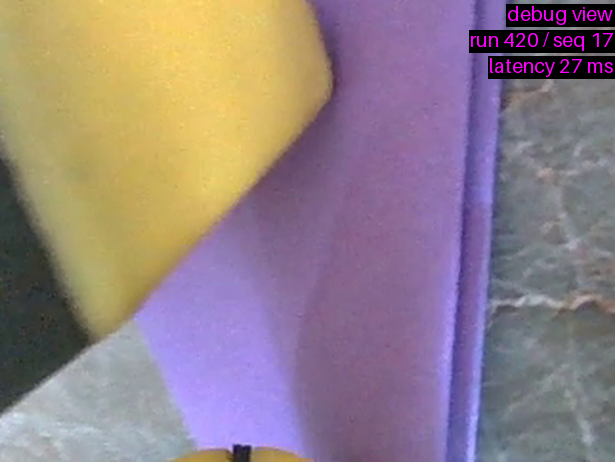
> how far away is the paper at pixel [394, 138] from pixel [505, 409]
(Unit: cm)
Pixel [505, 409] and the paper at pixel [394, 138] are 3.2 cm apart.
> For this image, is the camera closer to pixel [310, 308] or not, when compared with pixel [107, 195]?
no
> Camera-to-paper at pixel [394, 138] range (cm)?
From the viewpoint of this photo, the paper at pixel [394, 138] is 8.4 cm away.
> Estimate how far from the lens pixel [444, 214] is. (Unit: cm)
Measured from the camera, pixel [444, 214] is 8.2 cm away.
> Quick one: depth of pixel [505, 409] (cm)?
The image puts pixel [505, 409] at a depth of 8.3 cm.
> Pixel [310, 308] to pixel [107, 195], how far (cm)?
Pixel [310, 308] and pixel [107, 195] are 3.9 cm apart.
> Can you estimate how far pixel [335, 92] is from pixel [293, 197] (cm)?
A straight line from pixel [293, 197] to pixel [335, 92] would be 1.6 cm long.
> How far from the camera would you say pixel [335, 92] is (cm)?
From the lens, pixel [335, 92] is about 8.8 cm away.
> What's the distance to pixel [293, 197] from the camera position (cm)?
Seen from the camera, pixel [293, 197] lies at a depth of 9.6 cm.
